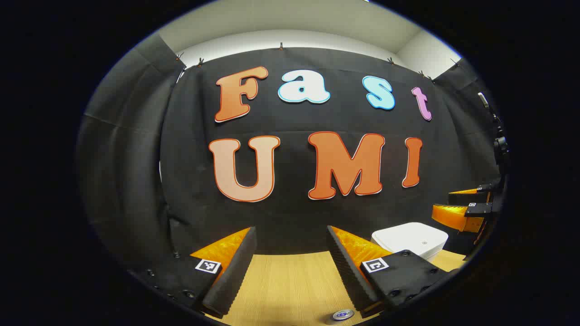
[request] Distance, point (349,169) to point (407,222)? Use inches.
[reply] Approximately 19.9 in.
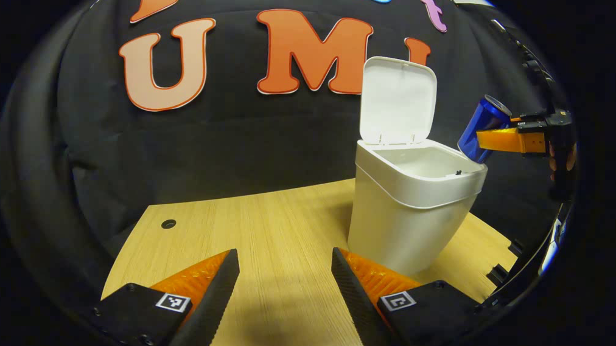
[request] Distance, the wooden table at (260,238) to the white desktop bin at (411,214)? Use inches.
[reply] Approximately 15.2 in.
